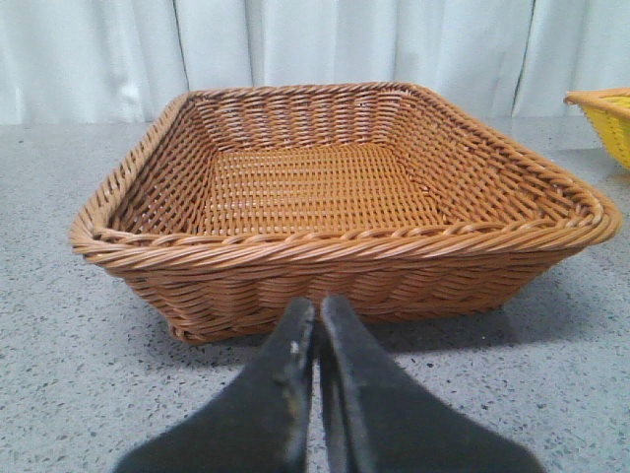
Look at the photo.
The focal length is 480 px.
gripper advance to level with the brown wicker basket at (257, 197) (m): 0.258
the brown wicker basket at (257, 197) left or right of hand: left
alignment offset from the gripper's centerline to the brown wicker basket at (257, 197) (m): left: 0.041, down: 0.045
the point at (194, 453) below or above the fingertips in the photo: below
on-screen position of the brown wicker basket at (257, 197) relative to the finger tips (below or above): above
